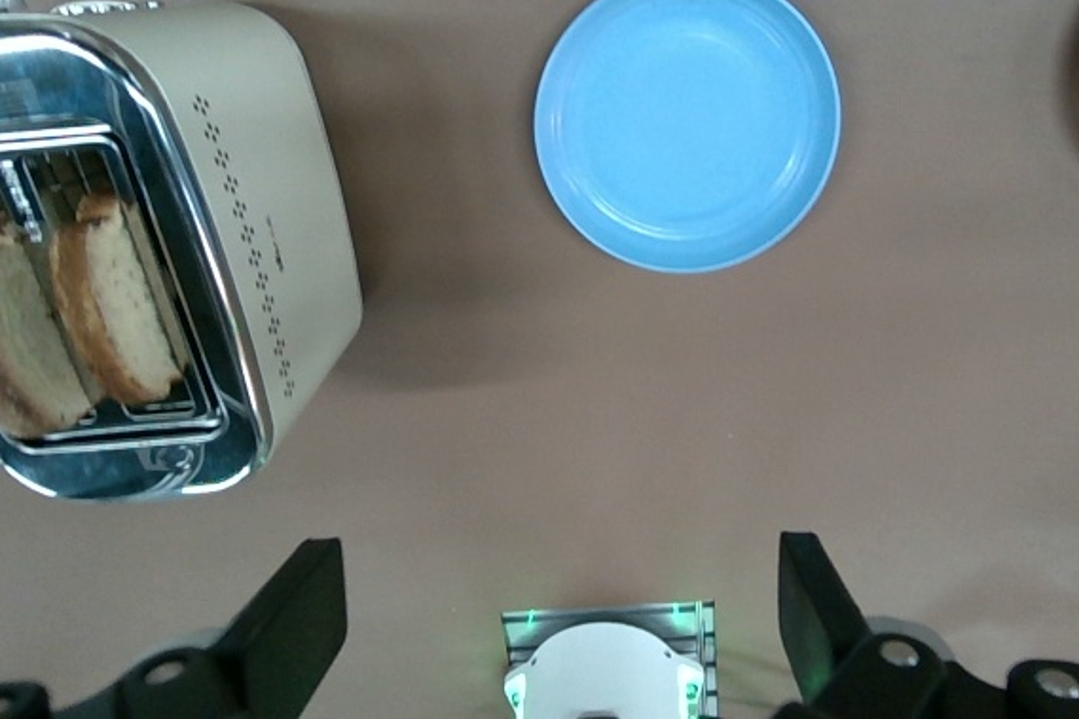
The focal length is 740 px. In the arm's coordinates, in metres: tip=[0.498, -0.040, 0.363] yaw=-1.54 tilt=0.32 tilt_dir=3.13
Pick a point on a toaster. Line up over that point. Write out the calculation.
Toaster: at (179, 112)
Spot straight below the gripper: (602, 149)
Error right in the image ≈ -0.188 m
Error up in the image ≈ 0.061 m
Image right, in the arm's axes = (cos(yaw), sin(yaw)) = (cos(-1.54), sin(-1.54)) = (0.031, -1.000)
Image up, in the arm's axes = (-sin(yaw), cos(yaw)) = (1.000, 0.031)
Move = error right · image right + error up · image up = -0.188 · (0.031, -1.000) + 0.061 · (1.000, 0.031) = (0.055, 0.190) m
Goal = tip + move = (0.498, -0.040) + (0.055, 0.190) = (0.553, 0.150) m
Distance to move = √(0.055² + 0.190²) = 0.198 m
Lined up already (within 0.02 m)? 0.198 ≥ 0.02, so no
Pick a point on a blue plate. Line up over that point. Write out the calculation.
Blue plate: at (689, 120)
Spot straight below the gripper: (602, 149)
Error right in the image ≈ 0.059 m
Error up in the image ≈ 0.017 m
Image right, in the arm's axes = (cos(yaw), sin(yaw)) = (cos(-1.54), sin(-1.54)) = (0.031, -1.000)
Image up, in the arm's axes = (-sin(yaw), cos(yaw)) = (1.000, 0.031)
Move = error right · image right + error up · image up = 0.059 · (0.031, -1.000) + 0.017 · (1.000, 0.031) = (0.019, -0.058) m
Goal = tip + move = (0.498, -0.040) + (0.019, -0.058) = (0.517, -0.098) m
Distance to move = √(0.019² + (-0.058)²) = 0.061 m
Lined up already (within 0.02 m)? 0.061 ≥ 0.02, so no
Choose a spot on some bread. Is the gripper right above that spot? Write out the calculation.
Bread: at (103, 293)
Spot straight below the gripper: (602, 149)
Error right in the image ≈ -0.215 m
Error up in the image ≈ -0.008 m
Image right, in the arm's axes = (cos(yaw), sin(yaw)) = (cos(-1.54), sin(-1.54)) = (0.031, -1.000)
Image up, in the arm's axes = (-sin(yaw), cos(yaw)) = (1.000, 0.031)
Move = error right · image right + error up · image up = -0.215 · (0.031, -1.000) + (-0.008) · (1.000, 0.031) = (-0.015, 0.215) m
Goal = tip + move = (0.498, -0.040) + (-0.015, 0.215) = (0.483, 0.175) m
Distance to move = √((-0.015)² + 0.215²) = 0.216 m
Lined up (within 0.02 m)? 0.216 ≥ 0.02, so no
